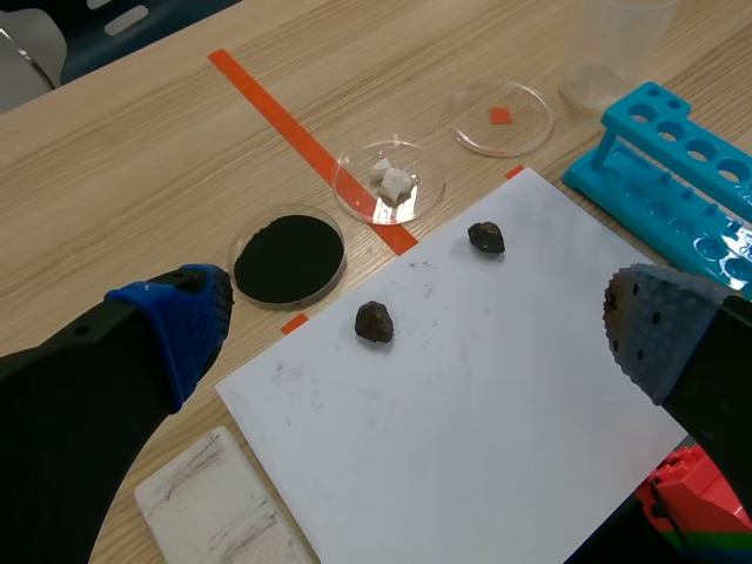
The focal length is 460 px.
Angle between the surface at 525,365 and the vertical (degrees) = 89°
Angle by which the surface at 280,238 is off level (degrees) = 3°
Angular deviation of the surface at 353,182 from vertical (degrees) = 89°
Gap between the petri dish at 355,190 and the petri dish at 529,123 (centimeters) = 3 cm
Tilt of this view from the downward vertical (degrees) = 30°
